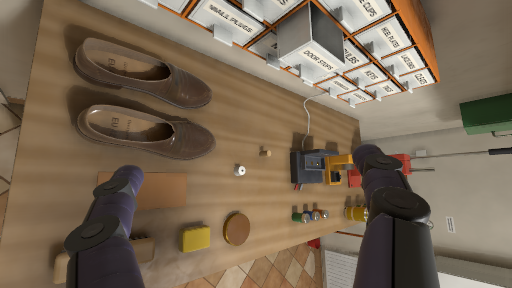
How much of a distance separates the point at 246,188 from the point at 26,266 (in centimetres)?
46.3

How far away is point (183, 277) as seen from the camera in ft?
1.61

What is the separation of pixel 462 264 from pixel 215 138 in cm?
186.0

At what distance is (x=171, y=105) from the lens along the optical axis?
52.9 centimetres

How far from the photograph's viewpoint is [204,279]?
1.44 meters

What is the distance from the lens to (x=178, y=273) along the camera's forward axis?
485mm

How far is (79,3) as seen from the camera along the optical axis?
1.408ft

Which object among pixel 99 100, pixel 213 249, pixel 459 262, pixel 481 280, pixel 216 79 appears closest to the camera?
pixel 99 100

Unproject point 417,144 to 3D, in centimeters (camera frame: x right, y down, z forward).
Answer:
(131.5, 0.4, 172.8)

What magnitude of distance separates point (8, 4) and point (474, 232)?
2.41 metres

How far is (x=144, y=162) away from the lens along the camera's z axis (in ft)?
1.54

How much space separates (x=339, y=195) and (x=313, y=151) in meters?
0.41

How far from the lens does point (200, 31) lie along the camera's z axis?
1.729 feet

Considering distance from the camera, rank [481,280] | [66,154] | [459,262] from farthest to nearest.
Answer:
[459,262] → [481,280] → [66,154]

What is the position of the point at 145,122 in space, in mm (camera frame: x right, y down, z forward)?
(-239, -47, 460)

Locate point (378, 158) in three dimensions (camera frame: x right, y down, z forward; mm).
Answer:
(65, 8, 113)

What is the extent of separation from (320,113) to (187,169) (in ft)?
2.34

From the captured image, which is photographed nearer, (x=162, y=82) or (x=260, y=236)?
(x=162, y=82)

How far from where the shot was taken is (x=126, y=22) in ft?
1.59

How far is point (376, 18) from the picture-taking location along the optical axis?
293mm

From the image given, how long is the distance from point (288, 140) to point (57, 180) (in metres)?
0.66

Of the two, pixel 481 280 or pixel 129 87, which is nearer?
pixel 129 87

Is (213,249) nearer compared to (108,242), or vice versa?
(108,242)
